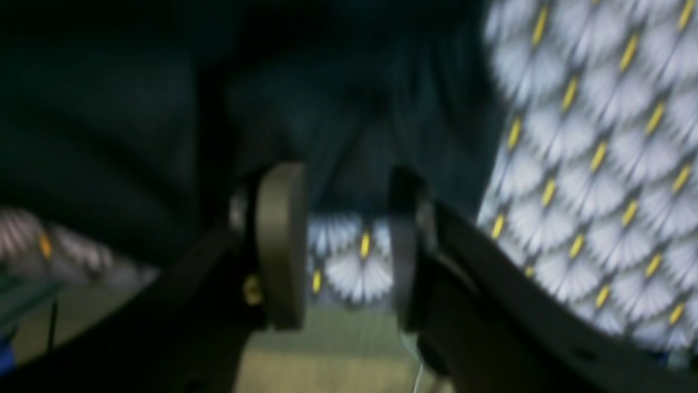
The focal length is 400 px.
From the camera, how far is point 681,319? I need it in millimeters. 191 millimeters
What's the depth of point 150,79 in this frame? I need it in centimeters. 15.0 centimeters
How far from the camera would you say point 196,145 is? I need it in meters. 0.157 meters
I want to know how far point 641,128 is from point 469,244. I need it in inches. 5.5 inches
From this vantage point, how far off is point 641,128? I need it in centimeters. 16.9 centimeters
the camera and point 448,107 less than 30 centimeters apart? Yes
